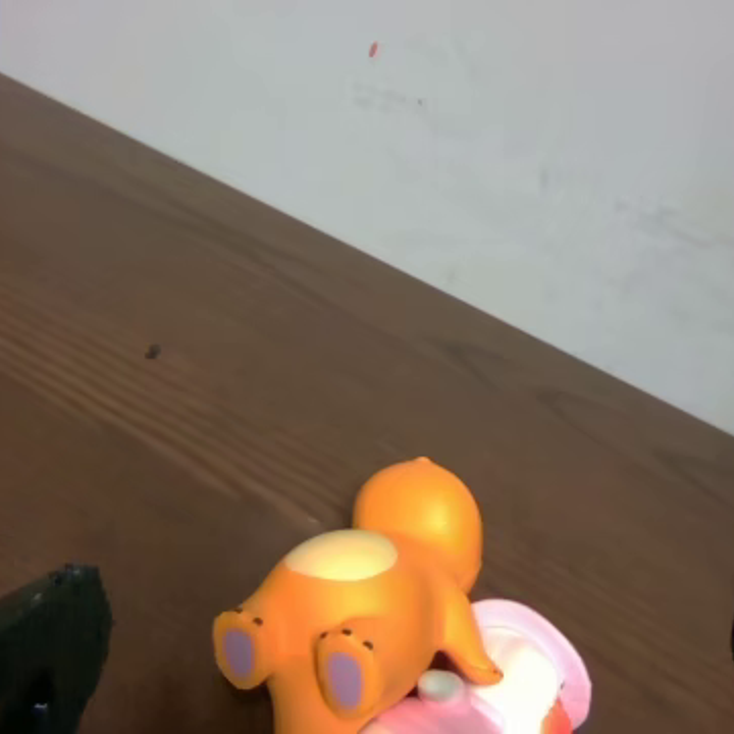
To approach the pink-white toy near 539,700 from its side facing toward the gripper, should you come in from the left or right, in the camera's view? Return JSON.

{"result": "left"}

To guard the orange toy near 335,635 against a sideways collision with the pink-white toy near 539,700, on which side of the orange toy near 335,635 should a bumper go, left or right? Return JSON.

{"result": "right"}

